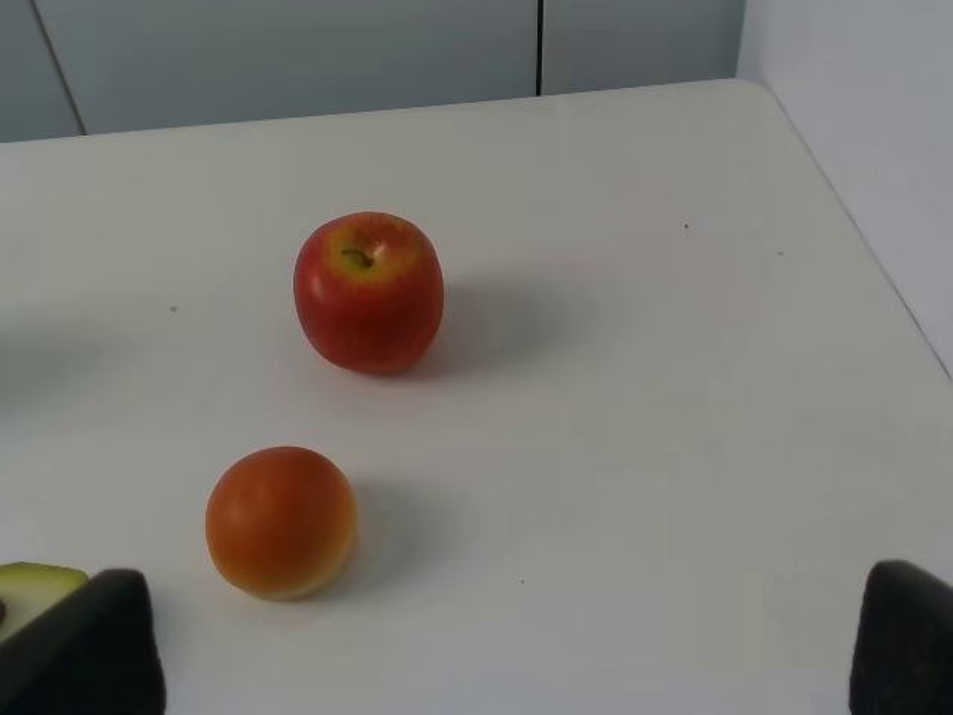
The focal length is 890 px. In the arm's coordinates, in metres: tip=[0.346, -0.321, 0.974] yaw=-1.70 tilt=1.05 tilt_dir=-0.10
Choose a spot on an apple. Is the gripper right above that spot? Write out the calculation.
Apple: pixel (368, 291)
Where the gripper would land: below the picture
Offset right in the picture: about -0.066 m
Offset up in the picture: about 0.254 m
Picture right, in the arm's axes = (cos(yaw), sin(yaw)) = (cos(-1.70), sin(-1.70)) = (-0.129, -0.992)
Picture up, in the arm's axes = (-sin(yaw), cos(yaw)) = (0.992, -0.129)
Move = offset right * picture right + offset up * picture up = -0.066 * (-0.129, -0.992) + 0.254 * (0.992, -0.129) = (0.260, 0.033) m
New position = tip + move = (0.346, -0.321) + (0.260, 0.033) = (0.606, -0.288) m
Length of the move = sqrt(0.260^2 + 0.033^2) = 0.262 m
Lined up (within 0.02 m)? 0.262 >= 0.02, so no
